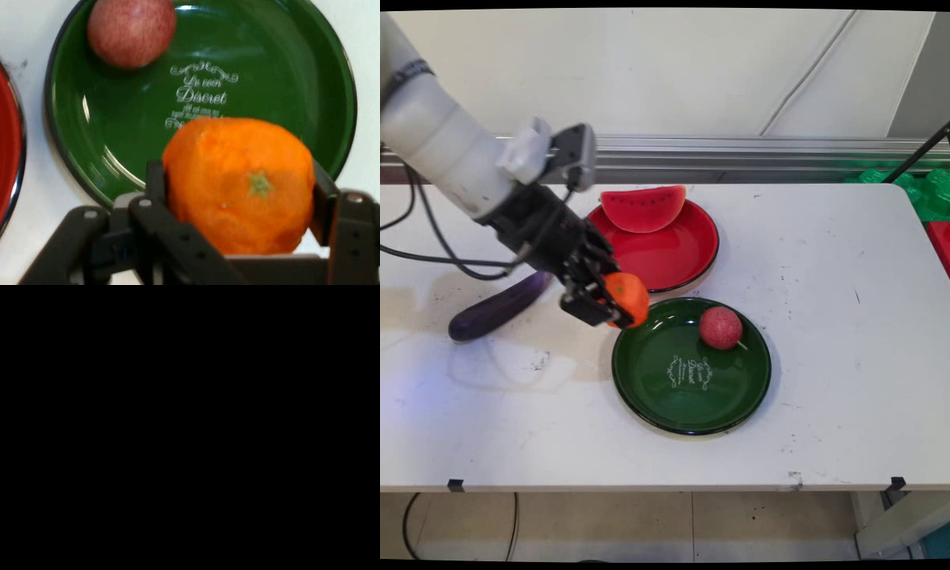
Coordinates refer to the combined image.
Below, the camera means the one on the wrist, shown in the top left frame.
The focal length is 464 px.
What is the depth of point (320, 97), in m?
0.36
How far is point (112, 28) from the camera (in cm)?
32.4
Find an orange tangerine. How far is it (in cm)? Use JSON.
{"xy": [238, 184], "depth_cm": 14.9}
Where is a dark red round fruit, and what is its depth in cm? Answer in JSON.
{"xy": [131, 23], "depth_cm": 32.3}
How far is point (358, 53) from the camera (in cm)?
38.9
